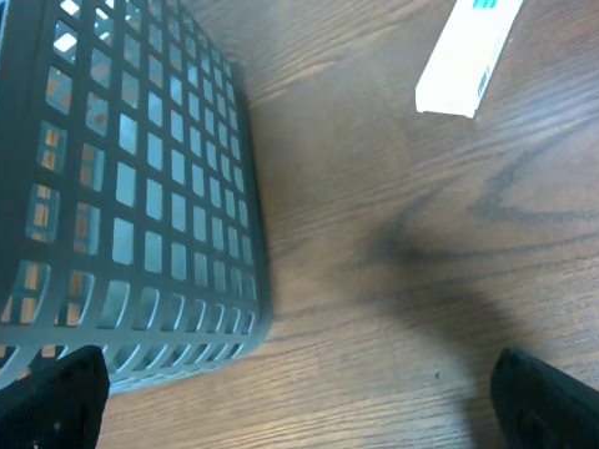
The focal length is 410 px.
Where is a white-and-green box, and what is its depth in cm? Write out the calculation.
Location: (468, 56)
Endpoints: (437, 42), (495, 66)
Span in pixels = sqrt((495 - 437)^2 + (66 - 42)^2) = 63 px
Physical span: about 5.3 cm
Depth = focal length * physical span / span in pixels = 410 * 5.3 / 63 = 34.5 cm
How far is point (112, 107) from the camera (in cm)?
23.0
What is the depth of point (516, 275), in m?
0.287
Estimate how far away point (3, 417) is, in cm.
6.7
